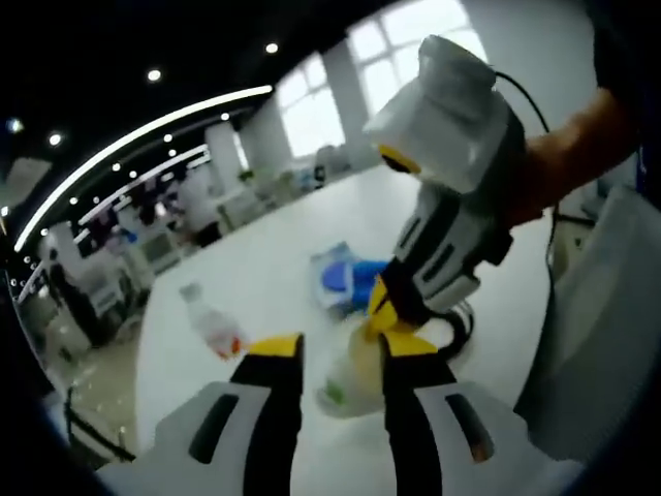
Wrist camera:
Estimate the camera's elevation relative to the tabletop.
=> Approximately 25.7 centimetres.
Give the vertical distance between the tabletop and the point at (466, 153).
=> Approximately 24.2 centimetres.
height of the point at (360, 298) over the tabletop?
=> Approximately 3.1 centimetres.
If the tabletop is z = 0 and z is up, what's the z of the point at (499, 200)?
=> Approximately 21.8 centimetres.
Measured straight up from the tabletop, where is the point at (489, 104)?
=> Approximately 26.4 centimetres.
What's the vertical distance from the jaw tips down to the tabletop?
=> Approximately 16.1 centimetres.
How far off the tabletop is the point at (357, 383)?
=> Approximately 11.3 centimetres.
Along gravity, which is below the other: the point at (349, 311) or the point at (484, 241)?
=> The point at (349, 311).
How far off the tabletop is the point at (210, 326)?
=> Approximately 11.8 centimetres.
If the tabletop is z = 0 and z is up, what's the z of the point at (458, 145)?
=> Approximately 24.6 centimetres.
